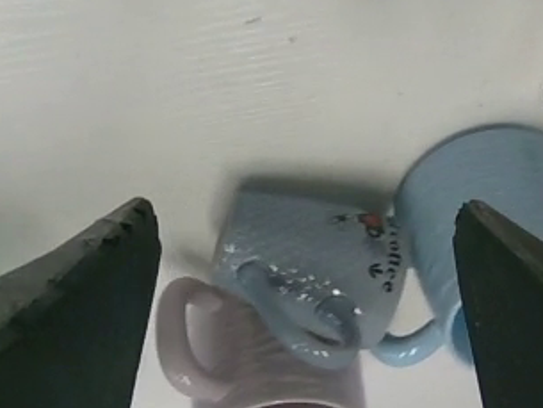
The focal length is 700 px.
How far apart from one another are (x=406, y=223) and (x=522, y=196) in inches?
2.60

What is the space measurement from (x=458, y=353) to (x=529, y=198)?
8.2 cm

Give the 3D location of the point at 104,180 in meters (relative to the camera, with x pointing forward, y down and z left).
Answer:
(0.359, -0.012, 0.085)

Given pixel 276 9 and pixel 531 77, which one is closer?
pixel 276 9

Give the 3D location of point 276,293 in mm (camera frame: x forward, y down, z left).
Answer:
(332, 41, -3)

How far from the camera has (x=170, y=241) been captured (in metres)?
0.389

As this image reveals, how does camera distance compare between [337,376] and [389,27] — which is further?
[337,376]

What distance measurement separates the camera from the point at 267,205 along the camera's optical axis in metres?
0.346

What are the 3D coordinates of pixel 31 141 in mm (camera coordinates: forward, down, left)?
(340, -31, 116)

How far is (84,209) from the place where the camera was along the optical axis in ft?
1.215

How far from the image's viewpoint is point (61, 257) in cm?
11.0

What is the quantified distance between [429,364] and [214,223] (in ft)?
0.652

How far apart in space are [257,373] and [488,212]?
0.800 ft

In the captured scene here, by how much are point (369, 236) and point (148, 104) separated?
0.124 m

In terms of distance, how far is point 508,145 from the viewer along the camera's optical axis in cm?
34.1

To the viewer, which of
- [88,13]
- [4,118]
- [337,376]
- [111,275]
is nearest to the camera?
[111,275]

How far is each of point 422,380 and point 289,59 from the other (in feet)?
0.911

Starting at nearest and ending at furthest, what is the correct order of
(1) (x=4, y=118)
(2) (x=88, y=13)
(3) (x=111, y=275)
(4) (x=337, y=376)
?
(3) (x=111, y=275) → (2) (x=88, y=13) → (1) (x=4, y=118) → (4) (x=337, y=376)

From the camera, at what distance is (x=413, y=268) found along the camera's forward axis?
0.355 m

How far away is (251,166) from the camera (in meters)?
0.359

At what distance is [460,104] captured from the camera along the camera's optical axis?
34.2 centimetres

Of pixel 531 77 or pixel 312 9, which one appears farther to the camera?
pixel 531 77

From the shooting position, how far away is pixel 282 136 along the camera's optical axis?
1.142ft
